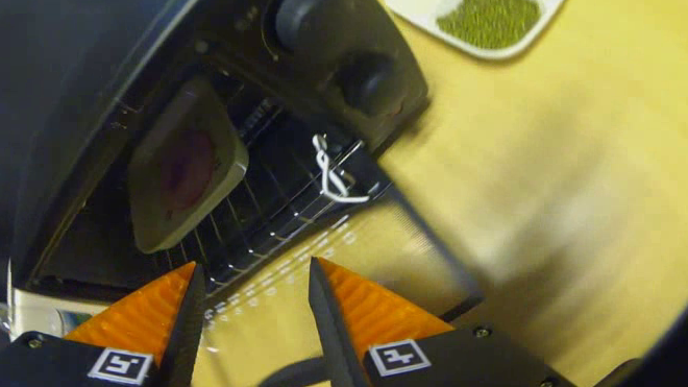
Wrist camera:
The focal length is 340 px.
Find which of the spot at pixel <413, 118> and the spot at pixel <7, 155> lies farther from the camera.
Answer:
the spot at pixel <7, 155>
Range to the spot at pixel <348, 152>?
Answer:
21.9 centimetres
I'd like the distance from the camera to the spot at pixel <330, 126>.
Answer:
20.0 centimetres
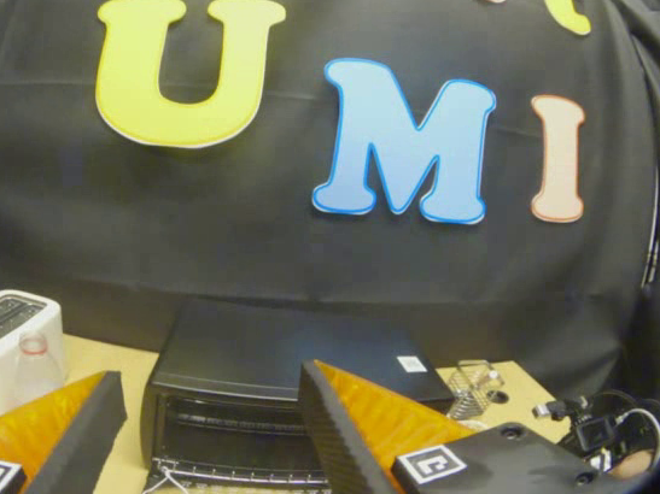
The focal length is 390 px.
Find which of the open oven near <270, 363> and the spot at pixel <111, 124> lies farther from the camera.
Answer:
the spot at pixel <111, 124>
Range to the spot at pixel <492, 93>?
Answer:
71.6 centimetres
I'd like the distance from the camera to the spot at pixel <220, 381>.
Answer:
36.8 centimetres
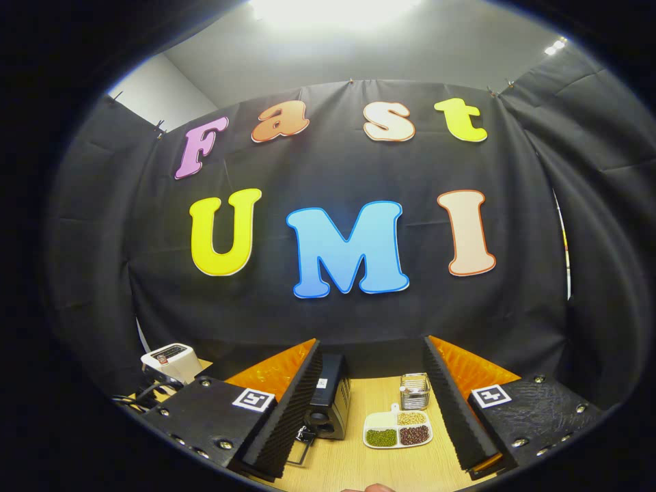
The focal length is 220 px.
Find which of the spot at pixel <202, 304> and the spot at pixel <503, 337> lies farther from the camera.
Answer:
the spot at pixel <202, 304>
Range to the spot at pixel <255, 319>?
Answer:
67.3 centimetres
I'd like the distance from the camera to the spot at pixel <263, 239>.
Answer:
67.3 centimetres
